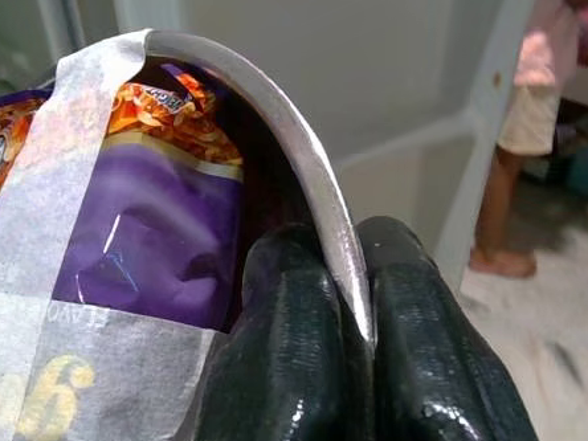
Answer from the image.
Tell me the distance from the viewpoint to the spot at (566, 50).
It's roughly 40.6 inches from the lens.
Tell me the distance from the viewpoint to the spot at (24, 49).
It's roughly 18.7 inches from the lens.
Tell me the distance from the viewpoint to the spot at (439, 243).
It's roughly 27.8 inches from the lens.
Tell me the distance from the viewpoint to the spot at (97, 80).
It's roughly 4.9 inches from the lens.
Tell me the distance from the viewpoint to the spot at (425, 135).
It's roughly 23.5 inches from the lens.
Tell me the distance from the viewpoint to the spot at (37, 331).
It's roughly 4.0 inches from the lens.
